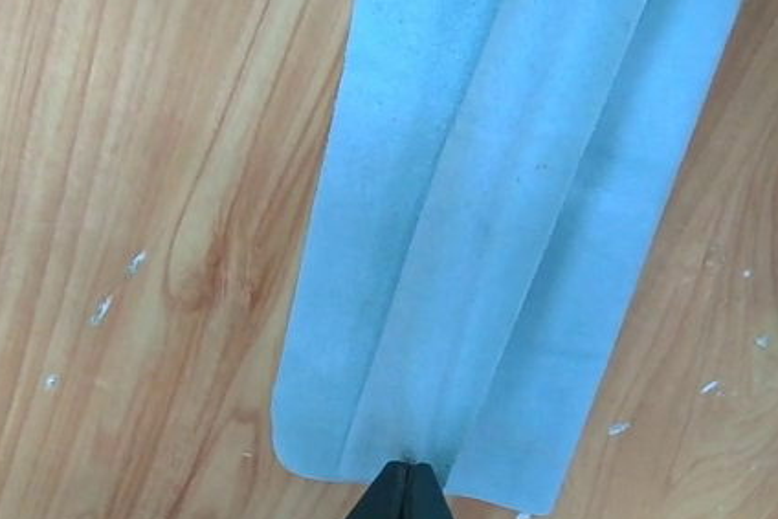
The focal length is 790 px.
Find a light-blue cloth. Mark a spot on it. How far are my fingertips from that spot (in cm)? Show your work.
Where the fingertips would meet: at (407, 480), depth ≈ 14.9 cm
Light-blue cloth: at (529, 61), depth ≈ 13.1 cm
Forward = object depth − fingertip depth = 13.1 − 14.9 = -1.8 cm
Right of the fingertips ≈ 2.1 cm
Down from the fingertips ≈ -7.2 cm
Distance = √(forward² + right² + down²) = √((-1.8)² + 2.1² + (-7.2)²) = 7.7 cm
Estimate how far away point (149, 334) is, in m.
0.140
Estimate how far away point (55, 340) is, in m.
0.138
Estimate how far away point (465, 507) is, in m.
0.168
